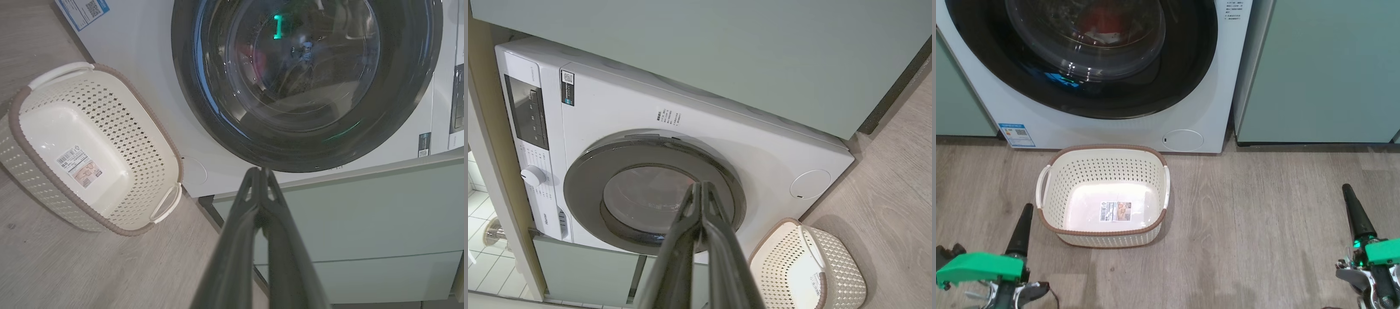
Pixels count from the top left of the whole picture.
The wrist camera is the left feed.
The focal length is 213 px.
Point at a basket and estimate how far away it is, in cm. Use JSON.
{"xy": [132, 128], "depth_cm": 49.3}
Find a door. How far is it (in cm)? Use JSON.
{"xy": [403, 107], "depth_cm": 40.3}
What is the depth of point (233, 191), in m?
0.707
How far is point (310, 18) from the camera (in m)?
0.394
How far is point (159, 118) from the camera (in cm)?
55.1
